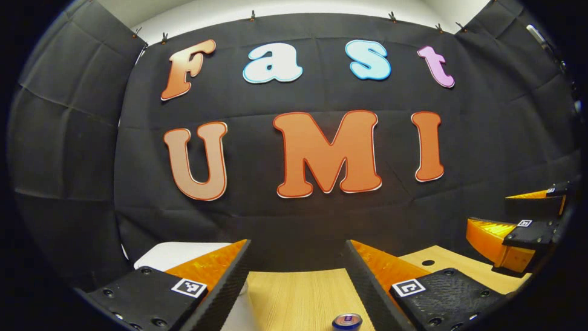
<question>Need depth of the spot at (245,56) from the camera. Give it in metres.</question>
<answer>0.745 m</answer>
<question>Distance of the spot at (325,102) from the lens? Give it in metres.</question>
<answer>0.681 m</answer>
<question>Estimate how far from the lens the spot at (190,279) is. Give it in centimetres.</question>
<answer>8.0 cm</answer>
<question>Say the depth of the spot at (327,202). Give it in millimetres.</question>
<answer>684 mm</answer>
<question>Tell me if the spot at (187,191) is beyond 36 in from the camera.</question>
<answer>no</answer>
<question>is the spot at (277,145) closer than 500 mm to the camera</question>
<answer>no</answer>
